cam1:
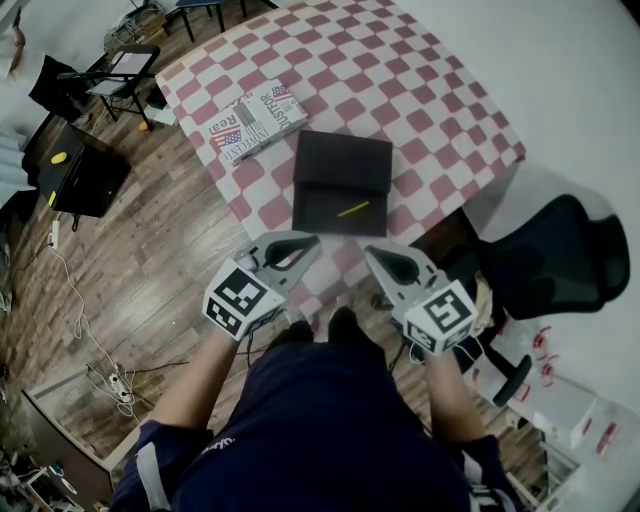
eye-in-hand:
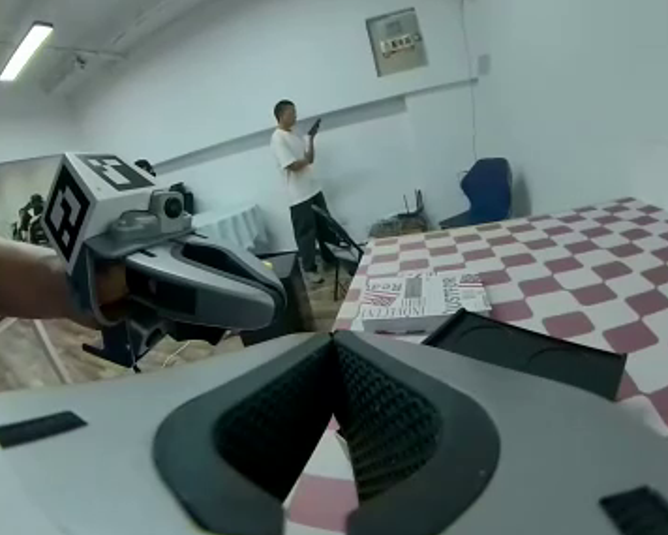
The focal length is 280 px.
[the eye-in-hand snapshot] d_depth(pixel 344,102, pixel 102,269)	2.15 m
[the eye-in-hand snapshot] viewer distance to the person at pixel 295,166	2.19 m
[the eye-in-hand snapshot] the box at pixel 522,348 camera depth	0.34 m
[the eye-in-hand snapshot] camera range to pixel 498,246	0.75 m
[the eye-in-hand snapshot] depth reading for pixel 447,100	2.11 m
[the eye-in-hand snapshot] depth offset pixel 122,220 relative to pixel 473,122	-1.97 m
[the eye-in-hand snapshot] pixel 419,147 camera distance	2.37 m
